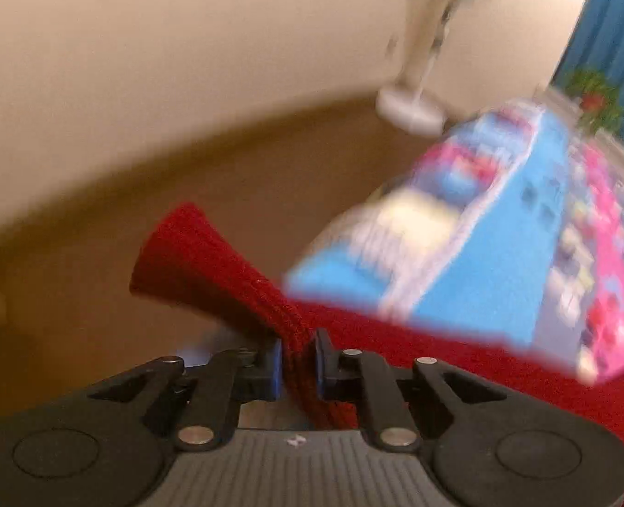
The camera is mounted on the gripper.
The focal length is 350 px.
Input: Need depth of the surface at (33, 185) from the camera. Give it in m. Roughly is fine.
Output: Approximately 0.71 m.
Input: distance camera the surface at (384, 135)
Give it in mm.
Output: Approximately 1559 mm.
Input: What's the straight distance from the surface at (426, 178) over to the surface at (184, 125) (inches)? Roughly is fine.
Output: Approximately 35 in.
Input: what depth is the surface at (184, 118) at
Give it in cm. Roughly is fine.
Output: Approximately 99 cm.
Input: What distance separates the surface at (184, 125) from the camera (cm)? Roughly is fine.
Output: Approximately 102 cm.
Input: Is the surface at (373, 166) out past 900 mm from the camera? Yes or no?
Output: Yes.
